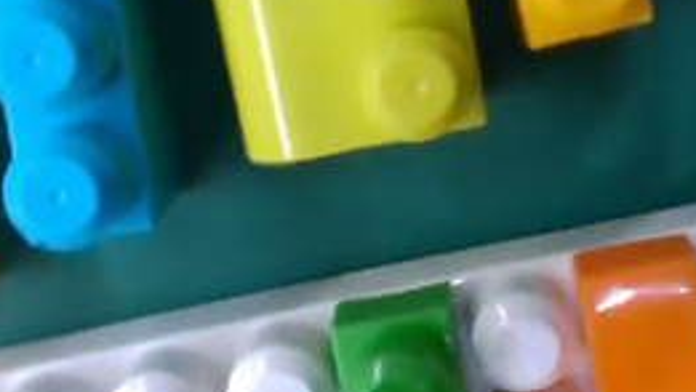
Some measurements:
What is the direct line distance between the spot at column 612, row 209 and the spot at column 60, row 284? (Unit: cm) 15.9 centimetres.
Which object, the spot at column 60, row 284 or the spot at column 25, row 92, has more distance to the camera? The spot at column 60, row 284.
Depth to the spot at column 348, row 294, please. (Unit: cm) 33.2 centimetres.
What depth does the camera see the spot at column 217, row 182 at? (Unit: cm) 34.3 centimetres.
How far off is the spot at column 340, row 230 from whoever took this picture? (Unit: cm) 34.6 centimetres.
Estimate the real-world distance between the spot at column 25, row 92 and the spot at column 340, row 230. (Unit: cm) 10.2 centimetres.
